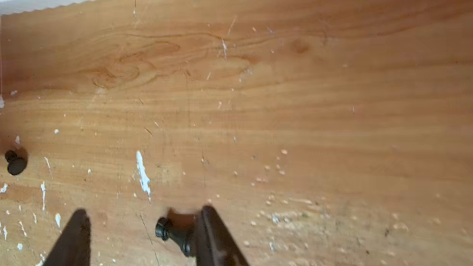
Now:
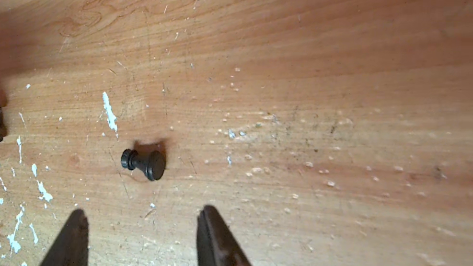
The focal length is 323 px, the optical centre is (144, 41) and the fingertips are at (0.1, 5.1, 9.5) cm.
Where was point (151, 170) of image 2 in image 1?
[188, 246]
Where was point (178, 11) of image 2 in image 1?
[222, 81]
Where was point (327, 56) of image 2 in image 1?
[383, 154]
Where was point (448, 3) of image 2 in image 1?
out of view
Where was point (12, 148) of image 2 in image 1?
[35, 193]
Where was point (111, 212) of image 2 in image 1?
out of view
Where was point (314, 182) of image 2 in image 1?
out of view
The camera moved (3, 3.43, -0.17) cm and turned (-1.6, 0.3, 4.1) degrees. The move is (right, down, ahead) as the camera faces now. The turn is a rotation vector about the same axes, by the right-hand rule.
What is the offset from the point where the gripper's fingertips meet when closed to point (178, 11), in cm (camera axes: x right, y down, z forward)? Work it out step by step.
Match in image 1: (222, 81)
Lens distortion: small, but non-square pixels can throw off triangulation
Depth: about 22.3 cm
Right of the camera: about 2.3 cm
Down from the camera: about -1.9 cm
Offset = (right, down, depth) - fingertips = (2.3, -1.9, 22.3) - (0.1, 5.1, 9.5) = (2.2, -7.0, 12.8) cm
Between the fingers? no
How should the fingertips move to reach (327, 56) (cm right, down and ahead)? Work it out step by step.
Match in image 1: (383, 154)
Lens distortion: small, but non-square pixels can throw off triangulation
Depth: about 17.4 cm
Right of the camera = (x - centre x) * depth / focal length = (327 - 144) * 17.4 / 323 = 9.9 cm
Down from the camera = (y - centre y) * depth / focal length = (56 - 41) * 17.4 / 323 = 0.8 cm
Offset = (right, down, depth) - fingertips = (9.9, 0.8, 17.4) - (0.1, 5.1, 9.5) = (9.8, -4.3, 7.9) cm
Between the fingers? no
